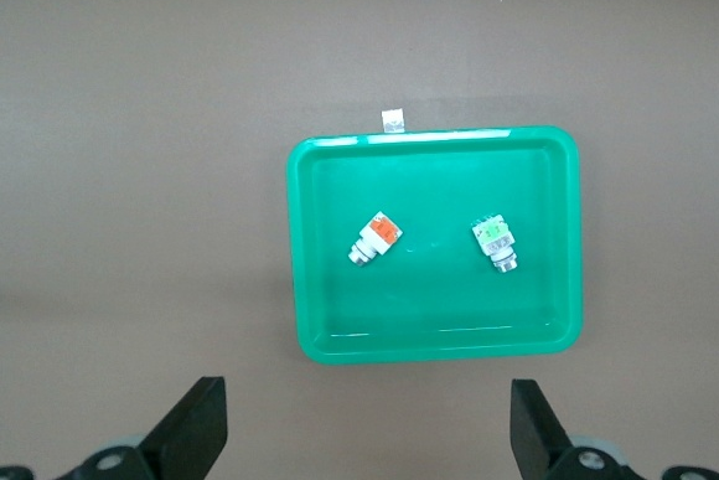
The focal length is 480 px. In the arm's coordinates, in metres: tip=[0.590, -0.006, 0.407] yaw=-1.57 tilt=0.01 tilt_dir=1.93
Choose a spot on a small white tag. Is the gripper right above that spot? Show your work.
Small white tag: at (392, 115)
Where the gripper would land: (394, 231)
Gap right in the image ≈ 0.000 m
Gap up in the image ≈ 0.134 m
Image right, in the arm's axes = (cos(yaw), sin(yaw)) = (cos(-1.57), sin(-1.57)) = (0.001, -1.000)
Image up, in the arm's axes = (-sin(yaw), cos(yaw)) = (1.000, 0.001)
Move = gap right × image right + gap up × image up = 0.000 × (0.001, -1.000) + 0.134 × (1.000, 0.001) = (0.134, 0.000) m
Target = tip + move = (0.590, -0.006) + (0.134, 0.000) = (0.724, -0.006) m
Length of the move = √(0.134² + 0.000²) = 0.134 m
Lined up (within 0.02 m)? 0.134 ≥ 0.02, so no
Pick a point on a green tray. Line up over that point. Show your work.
Green tray: at (430, 300)
Where the gripper would land: (394, 231)
Gap right in the image ≈ 0.042 m
Gap up in the image ≈ -0.089 m
Image right, in the arm's axes = (cos(yaw), sin(yaw)) = (cos(-1.57), sin(-1.57)) = (0.001, -1.000)
Image up, in the arm's axes = (-sin(yaw), cos(yaw)) = (1.000, 0.001)
Move = gap right × image right + gap up × image up = 0.042 × (0.001, -1.000) + (-0.089) × (1.000, 0.001) = (-0.089, -0.042) m
Target = tip + move = (0.590, -0.006) + (-0.089, -0.042) = (0.501, -0.048) m
Length of the move = √((-0.089)² + (-0.042)²) = 0.098 m
Already lined up (within 0.02 m)? 0.098 ≥ 0.02, so no
